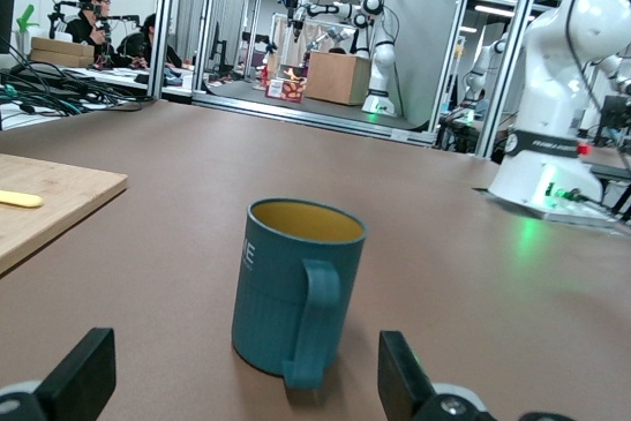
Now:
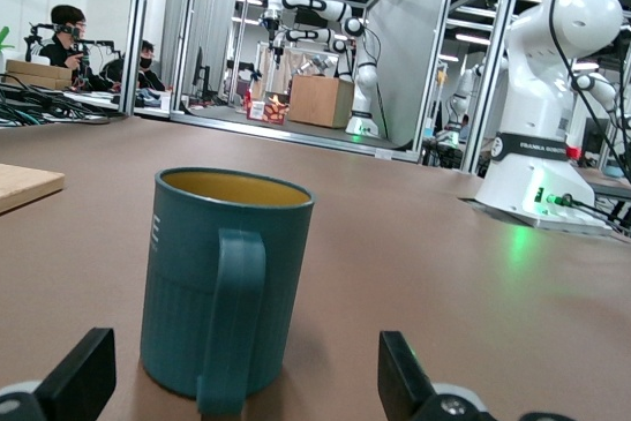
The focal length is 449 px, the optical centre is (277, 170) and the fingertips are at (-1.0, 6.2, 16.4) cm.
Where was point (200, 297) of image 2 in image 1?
[286, 306]
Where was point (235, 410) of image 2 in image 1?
[315, 386]
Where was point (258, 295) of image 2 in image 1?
[335, 310]
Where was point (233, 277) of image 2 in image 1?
[318, 298]
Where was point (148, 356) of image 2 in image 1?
[240, 344]
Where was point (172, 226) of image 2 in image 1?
[266, 254]
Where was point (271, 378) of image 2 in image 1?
[331, 362]
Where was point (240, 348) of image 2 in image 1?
[320, 345]
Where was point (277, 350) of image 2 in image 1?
[335, 340]
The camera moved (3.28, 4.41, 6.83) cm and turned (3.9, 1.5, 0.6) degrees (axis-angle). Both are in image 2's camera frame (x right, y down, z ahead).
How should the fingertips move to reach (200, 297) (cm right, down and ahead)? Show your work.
Same point in image 1: (286, 306)
Lens distortion: small
With the camera's turn undone = (286, 306) rotated by (-3.9, -1.5, -0.6) degrees = (276, 340)
Shift in x = 276 - 200 = 76 px
Pixels from centre = 276 - 277 = -1 px
Depth = (focal length · move right - pixels from centre · move ahead) / shift = (449 · 3.28 - (-1) · 6.83) / 76 = (1472.72 - (-6.83)) / 76 = 1479.55 / 76 = 19.5 cm
Right of the camera = (x - centre x) · depth / focal length = (200 - 277) · 19.5 / 449 = -3.3 cm
Down from the camera = (y - centre y) · depth / focal length = (297 - 170) · 19.5 / 449 = 5.5 cm
Offset = (right, down, depth) - fingertips = (-3.3, 5.5, 19.5) - (-1.0, 6.2, 16.4) = (-2.3, -0.7, 3.1) cm
Between the fingers? no
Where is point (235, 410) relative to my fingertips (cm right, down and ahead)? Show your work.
Same point in image 1: (315, 386)
Lens distortion: small
With the camera's turn undone = (315, 386) rotated by (-3.9, -1.5, -0.6) degrees = (307, 424)
Shift in x = 307 - 235 = 72 px
Pixels from centre = 307 - 277 = 30 px
Depth = (focal length · move right - pixels from centre · move ahead) / shift = (449 · 3.28 - 30 · 6.83) / 72 = (1472.72 - 204.9) / 72 = 1267.82 / 72 = 17.6 cm
Right of the camera ≈ -1.6 cm
Down from the camera ≈ 9.6 cm
Offset = (right, down, depth) - fingertips = (-1.6, 9.6, 17.6) - (-1.0, 6.2, 16.4) = (-0.6, 3.4, 1.2) cm
Between the fingers? no
